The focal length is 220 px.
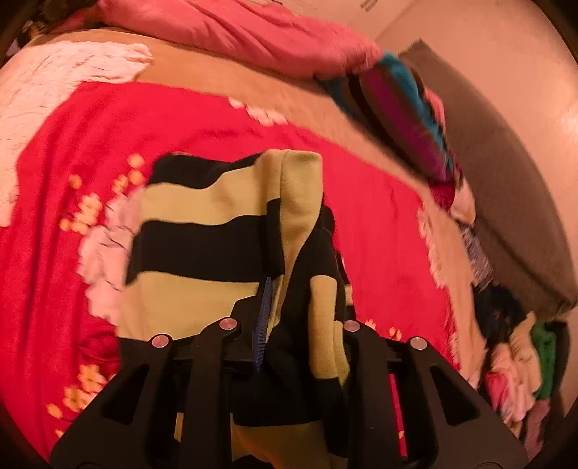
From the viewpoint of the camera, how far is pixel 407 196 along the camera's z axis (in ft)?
1.737

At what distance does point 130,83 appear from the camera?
0.762 ft

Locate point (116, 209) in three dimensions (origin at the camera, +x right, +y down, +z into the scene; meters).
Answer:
(-0.182, -0.022, 0.182)

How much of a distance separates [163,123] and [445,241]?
79.1cm

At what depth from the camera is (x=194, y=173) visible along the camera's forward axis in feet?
0.584

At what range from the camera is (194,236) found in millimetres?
143

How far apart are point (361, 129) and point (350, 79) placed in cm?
16.7

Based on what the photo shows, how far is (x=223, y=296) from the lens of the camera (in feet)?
0.424

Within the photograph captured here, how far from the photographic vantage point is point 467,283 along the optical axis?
0.598 m

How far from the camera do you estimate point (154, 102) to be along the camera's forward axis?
0.816 feet

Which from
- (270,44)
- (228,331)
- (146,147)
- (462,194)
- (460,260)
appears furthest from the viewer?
(462,194)

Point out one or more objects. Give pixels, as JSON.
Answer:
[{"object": "red blanket", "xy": [72, 152]}]

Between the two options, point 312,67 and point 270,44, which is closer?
point 270,44

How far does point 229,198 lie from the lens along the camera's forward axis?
0.156 m

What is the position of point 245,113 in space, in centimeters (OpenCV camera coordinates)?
(-7.5, -19.8, 33.7)

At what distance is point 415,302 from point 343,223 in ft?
0.726

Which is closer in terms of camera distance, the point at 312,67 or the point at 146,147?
the point at 146,147

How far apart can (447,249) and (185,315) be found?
0.745 meters
